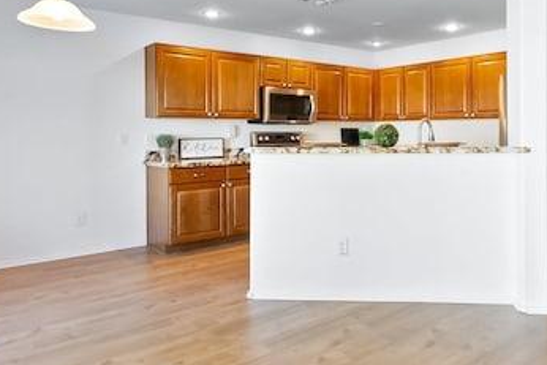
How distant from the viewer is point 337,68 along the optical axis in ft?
21.2

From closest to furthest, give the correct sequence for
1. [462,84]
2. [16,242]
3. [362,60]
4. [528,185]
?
1. [528,185]
2. [16,242]
3. [462,84]
4. [362,60]

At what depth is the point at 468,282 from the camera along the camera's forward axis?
332cm

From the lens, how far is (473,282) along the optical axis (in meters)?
3.31

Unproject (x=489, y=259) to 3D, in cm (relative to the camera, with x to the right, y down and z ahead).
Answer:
(147, 53, 328)

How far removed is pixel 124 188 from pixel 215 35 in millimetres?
1964

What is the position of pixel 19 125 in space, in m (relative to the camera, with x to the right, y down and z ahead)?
(-2.23, -0.53, 4.70)

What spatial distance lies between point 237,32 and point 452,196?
3558 millimetres

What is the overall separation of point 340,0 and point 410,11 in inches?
31.7

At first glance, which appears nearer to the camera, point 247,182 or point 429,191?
point 429,191

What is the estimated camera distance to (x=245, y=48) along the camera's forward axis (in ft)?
19.4

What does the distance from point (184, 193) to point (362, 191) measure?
217 centimetres

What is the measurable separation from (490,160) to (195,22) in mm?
3585

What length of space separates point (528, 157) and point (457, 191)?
515mm

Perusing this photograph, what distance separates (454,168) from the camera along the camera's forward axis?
10.7 feet

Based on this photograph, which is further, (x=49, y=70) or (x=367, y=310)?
(x=49, y=70)

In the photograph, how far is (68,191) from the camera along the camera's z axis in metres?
4.99

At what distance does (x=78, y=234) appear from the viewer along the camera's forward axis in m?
5.09

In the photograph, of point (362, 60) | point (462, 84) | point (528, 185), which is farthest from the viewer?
point (362, 60)

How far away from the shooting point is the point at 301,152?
347 cm

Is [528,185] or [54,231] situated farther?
[54,231]

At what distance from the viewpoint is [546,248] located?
304cm

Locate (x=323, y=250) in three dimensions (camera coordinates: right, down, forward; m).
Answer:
(0.37, 0.47, 3.54)
